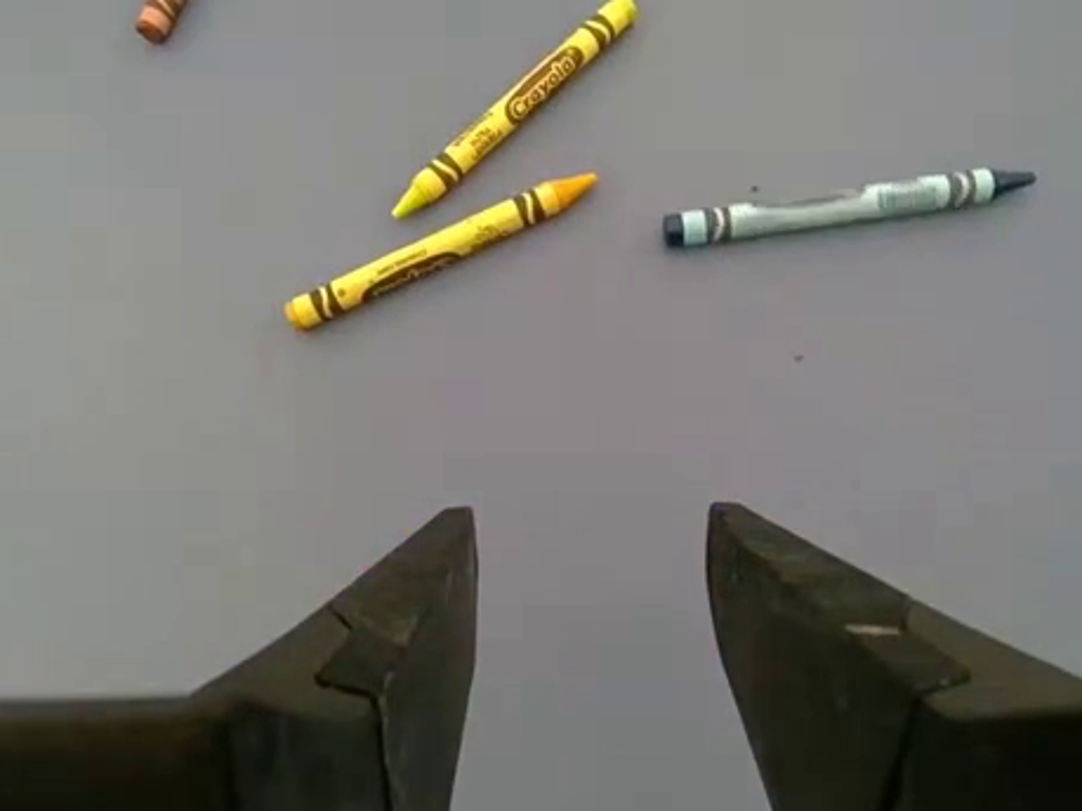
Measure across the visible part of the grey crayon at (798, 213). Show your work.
Real size ~ 9.4 cm
Opposite edges: (662, 233), (1033, 179)
Size in pixels = sqrt((1033 - 662)**2 + (233 - 179)**2) = 375 px
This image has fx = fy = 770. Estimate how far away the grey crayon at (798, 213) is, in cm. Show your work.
Distance from the camera = focal length * real size / size in pixels = 770 * 9.4 / 375 = 19.3 cm
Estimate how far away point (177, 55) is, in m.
0.243
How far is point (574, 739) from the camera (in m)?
0.174
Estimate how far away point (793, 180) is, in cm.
20.3
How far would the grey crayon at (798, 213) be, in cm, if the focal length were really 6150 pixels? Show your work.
Distance from the camera = focal length * real size / size in pixels = 6150 * 9.4 / 375 = 154.2 cm
